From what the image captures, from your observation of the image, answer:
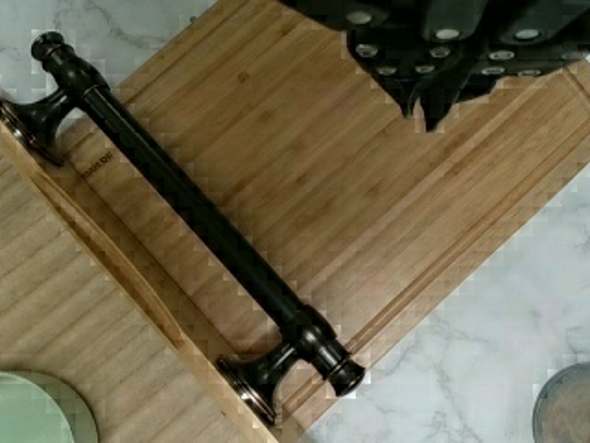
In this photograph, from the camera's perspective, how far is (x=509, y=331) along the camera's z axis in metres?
0.427

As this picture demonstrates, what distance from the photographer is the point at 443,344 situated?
0.430 m

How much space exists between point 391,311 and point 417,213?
0.077 meters

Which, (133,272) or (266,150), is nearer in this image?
(133,272)

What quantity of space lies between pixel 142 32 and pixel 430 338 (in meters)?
0.331

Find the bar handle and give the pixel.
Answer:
(198,216)

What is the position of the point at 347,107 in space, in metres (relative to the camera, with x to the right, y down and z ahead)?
(0.042, -0.090, 0.449)

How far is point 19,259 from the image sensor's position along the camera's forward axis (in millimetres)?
419

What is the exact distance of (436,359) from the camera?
1.404 feet

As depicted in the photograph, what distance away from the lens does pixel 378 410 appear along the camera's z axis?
0.424 metres

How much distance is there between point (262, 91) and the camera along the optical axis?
453 mm

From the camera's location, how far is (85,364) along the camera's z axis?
1.338 ft

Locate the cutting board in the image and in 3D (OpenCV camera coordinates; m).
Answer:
(356, 185), at (0.048, -0.028, 0.440)

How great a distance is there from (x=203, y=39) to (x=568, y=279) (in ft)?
1.124

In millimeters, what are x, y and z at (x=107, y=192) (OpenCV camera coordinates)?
(-142, -22, 437)

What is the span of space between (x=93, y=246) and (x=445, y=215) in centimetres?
25.3

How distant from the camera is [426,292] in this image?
0.425 metres
